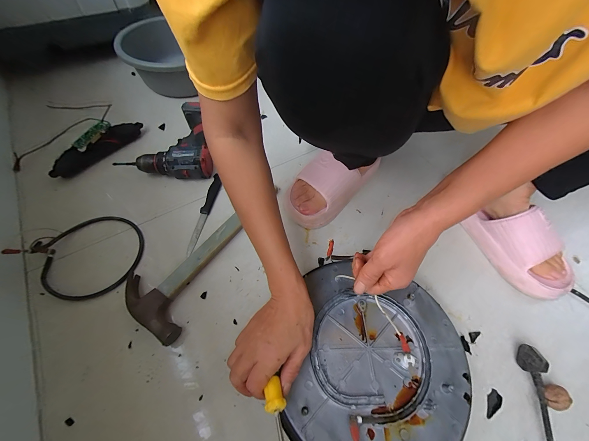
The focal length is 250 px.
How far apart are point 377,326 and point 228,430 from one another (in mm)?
239

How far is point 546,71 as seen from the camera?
17.5 centimetres

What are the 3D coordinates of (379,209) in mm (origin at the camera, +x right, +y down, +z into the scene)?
(178, -23, 519)

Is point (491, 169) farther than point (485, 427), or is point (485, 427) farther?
point (485, 427)

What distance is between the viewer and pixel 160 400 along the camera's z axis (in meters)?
0.333

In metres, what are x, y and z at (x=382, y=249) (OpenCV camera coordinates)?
(0.092, 0.030, 0.261)

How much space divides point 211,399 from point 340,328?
20.0cm

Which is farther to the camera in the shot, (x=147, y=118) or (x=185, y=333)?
(x=147, y=118)

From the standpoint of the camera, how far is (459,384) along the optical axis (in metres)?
0.320

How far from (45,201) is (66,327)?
0.258 m

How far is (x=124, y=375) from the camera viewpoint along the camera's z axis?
346 mm

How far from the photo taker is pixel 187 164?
1.614 ft

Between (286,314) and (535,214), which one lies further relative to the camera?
(535,214)

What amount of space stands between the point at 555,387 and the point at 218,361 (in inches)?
18.68

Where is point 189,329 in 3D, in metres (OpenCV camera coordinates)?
(-0.160, 0.167, 0.379)

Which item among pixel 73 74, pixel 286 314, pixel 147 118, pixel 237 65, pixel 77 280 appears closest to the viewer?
pixel 237 65

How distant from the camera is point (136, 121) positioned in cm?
58.4

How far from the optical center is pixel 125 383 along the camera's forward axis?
341 millimetres

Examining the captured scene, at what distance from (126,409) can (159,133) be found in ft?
1.817

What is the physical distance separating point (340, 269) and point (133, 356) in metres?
0.331

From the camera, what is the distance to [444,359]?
33.5cm

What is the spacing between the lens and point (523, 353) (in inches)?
14.60

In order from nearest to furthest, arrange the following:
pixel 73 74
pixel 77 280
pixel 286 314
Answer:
pixel 286 314 < pixel 77 280 < pixel 73 74
